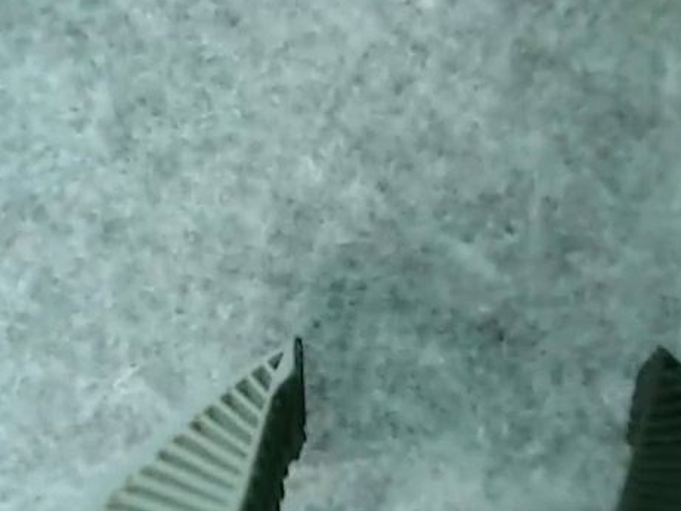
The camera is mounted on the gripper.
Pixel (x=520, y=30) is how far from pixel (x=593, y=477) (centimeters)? Around 8.7 cm.
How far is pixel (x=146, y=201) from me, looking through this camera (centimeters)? It's roughly 12.1 cm from the lens.
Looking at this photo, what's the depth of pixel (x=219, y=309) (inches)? It's roughly 4.9 in from the lens.
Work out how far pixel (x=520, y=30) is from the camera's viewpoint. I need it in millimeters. 115 mm or so.
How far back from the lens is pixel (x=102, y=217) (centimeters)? About 12.1 cm from the camera.
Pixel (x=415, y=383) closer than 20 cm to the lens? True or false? True.
